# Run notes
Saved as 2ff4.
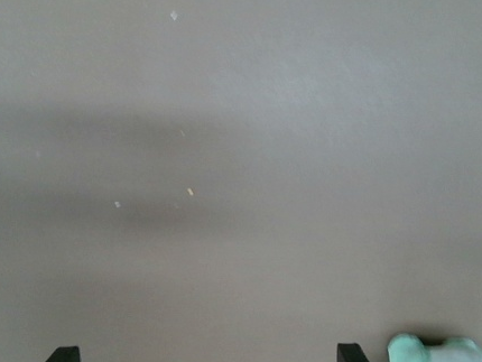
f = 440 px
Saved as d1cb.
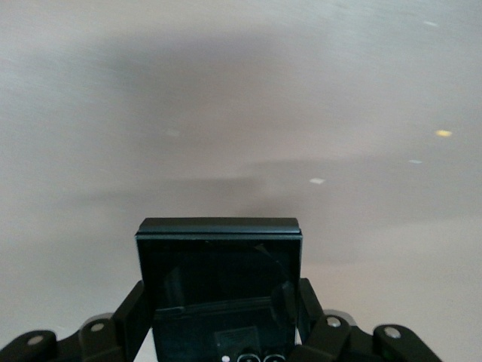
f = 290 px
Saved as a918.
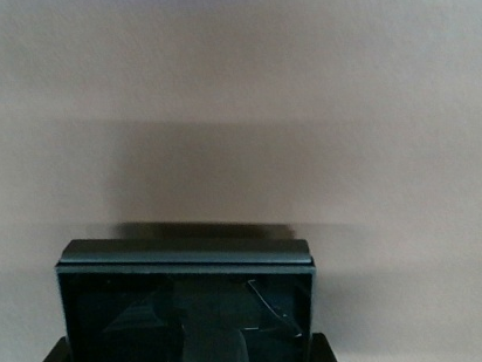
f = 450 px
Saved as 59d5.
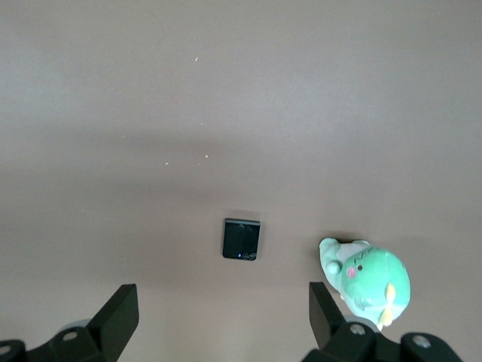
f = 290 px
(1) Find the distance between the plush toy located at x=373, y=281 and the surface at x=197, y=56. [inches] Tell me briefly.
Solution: 19.1 inches
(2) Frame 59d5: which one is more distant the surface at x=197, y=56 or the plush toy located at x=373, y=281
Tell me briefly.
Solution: The surface at x=197, y=56.
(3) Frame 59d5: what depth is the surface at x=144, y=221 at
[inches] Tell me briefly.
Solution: About 23.6 inches from the camera.
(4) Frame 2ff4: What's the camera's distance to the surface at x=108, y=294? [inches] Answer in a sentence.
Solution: The depth is 19.1 inches.
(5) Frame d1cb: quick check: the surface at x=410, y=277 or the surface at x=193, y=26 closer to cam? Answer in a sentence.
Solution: The surface at x=193, y=26 sits closer.
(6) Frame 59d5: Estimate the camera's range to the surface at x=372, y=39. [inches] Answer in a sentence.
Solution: The surface at x=372, y=39 sits about 20.7 inches away.
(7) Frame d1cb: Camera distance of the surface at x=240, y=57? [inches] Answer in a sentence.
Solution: The depth is 6.4 inches.
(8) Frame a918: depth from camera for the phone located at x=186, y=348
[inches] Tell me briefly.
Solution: Roughly 5.0 inches from the viewpoint.
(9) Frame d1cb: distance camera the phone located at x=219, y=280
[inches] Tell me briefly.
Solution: 5.0 inches.
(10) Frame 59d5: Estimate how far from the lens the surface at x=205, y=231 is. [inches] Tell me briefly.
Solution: Roughly 23.8 inches from the viewpoint.
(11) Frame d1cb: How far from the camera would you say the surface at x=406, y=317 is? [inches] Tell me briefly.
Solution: 9.5 inches, roughly.
